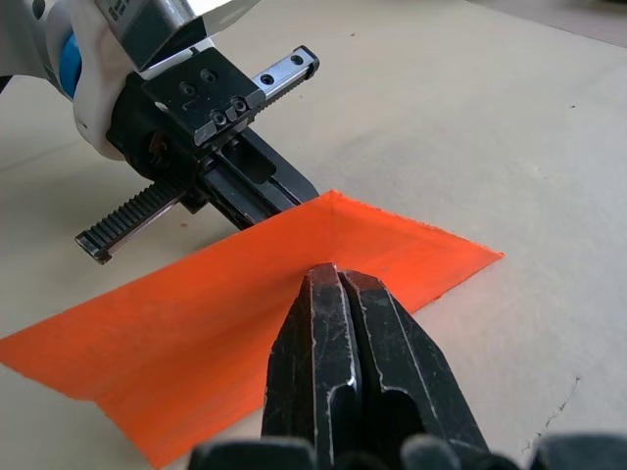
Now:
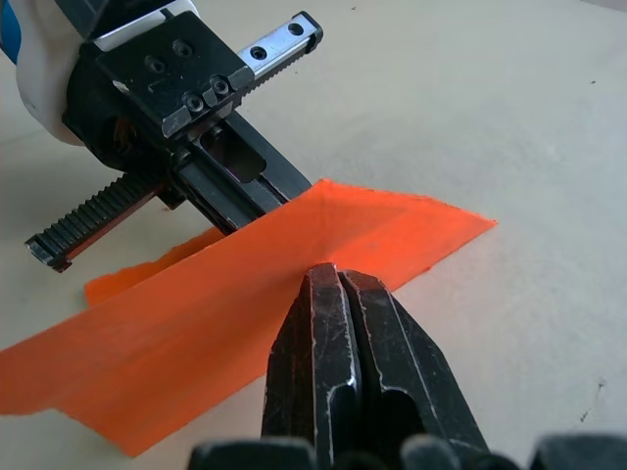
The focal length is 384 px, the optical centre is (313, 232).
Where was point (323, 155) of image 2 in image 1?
[328, 173]
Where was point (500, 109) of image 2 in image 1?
[491, 131]
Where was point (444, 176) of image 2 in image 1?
[440, 194]
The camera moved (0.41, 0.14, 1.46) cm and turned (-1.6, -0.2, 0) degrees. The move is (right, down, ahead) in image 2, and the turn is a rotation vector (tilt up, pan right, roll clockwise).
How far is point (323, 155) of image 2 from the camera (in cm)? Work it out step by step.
In image 1: (328, 173)
Lens distortion: small
Without the rotation = (328, 173) rotated by (1.6, 0.2, 0) degrees = (329, 162)
Shift in y = 162 − 155 = 7 px, too small to triangulate
Depth ≈ 19.6 cm
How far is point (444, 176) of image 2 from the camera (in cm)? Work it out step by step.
In image 1: (440, 194)
Lens distortion: small
Without the rotation = (440, 194) rotated by (1.6, 0.2, 0) degrees = (442, 183)
Shift in y = 183 − 176 = 7 px, too small to triangulate
Depth ≈ 17.4 cm
